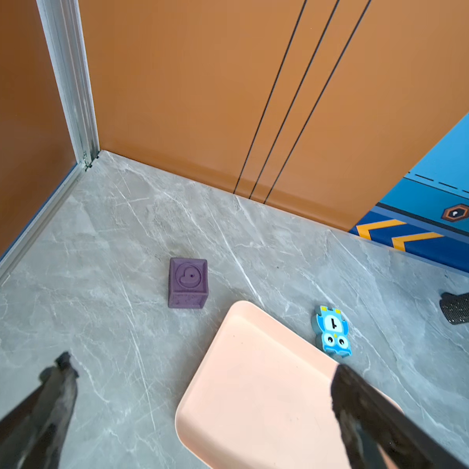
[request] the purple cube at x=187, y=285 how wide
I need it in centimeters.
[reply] Something like 5.5cm.
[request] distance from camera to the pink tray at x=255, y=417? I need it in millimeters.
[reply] Approximately 345mm.
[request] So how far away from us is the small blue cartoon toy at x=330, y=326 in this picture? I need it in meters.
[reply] It's roughly 0.417m from the lens.
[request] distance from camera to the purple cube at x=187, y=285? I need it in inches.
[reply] The camera is 14.8in from the purple cube at x=187, y=285.
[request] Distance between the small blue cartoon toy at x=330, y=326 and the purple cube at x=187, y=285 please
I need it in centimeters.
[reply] Estimated: 23.9cm.
